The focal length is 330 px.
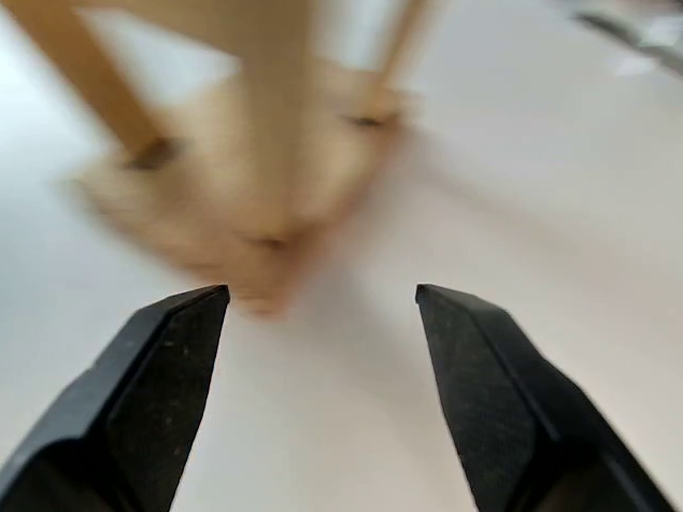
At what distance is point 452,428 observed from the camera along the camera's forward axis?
0.08m

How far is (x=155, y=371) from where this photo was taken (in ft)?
0.20

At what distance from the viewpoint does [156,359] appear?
61 mm

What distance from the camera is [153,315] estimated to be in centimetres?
6.9

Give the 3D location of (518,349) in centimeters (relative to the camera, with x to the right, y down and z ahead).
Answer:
(3.3, 1.7, 6.1)

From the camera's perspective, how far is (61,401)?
2.05 inches

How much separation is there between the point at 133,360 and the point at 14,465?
21 mm

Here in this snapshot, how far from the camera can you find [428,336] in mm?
97

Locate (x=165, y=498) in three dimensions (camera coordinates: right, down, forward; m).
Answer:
(-0.035, 0.049, 0.062)

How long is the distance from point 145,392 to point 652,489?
0.08 m

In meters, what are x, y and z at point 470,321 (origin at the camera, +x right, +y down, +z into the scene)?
(0.027, 0.014, 0.069)

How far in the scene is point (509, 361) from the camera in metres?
0.06

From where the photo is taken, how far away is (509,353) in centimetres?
6.0

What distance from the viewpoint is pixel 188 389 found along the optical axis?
74mm
